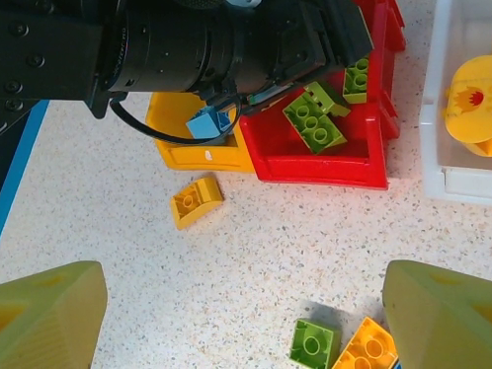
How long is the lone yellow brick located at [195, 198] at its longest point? 61 mm
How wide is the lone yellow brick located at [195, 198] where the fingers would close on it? 37 mm
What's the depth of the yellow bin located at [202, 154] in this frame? 408 mm
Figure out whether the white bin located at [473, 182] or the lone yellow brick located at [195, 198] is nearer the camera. the white bin
